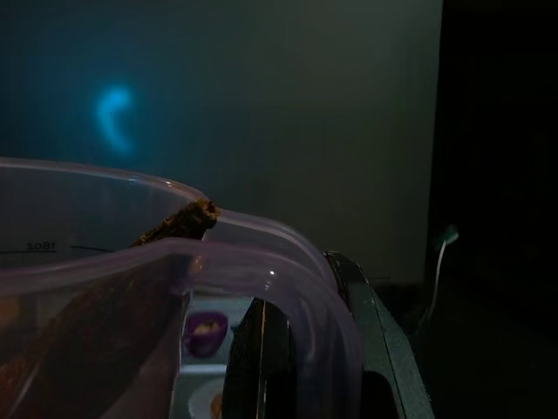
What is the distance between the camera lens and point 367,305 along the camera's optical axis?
2.96 inches

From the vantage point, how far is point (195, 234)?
0.081 m

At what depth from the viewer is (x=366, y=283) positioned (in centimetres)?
8.1

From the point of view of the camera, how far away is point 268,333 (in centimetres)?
7.2

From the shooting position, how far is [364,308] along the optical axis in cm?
7.4

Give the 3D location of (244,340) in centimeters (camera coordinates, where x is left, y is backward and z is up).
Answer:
(0.7, -7.2, -2.8)

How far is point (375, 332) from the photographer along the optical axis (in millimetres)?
70

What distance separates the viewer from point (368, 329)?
0.231ft

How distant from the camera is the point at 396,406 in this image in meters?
0.061

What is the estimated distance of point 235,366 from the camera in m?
0.069
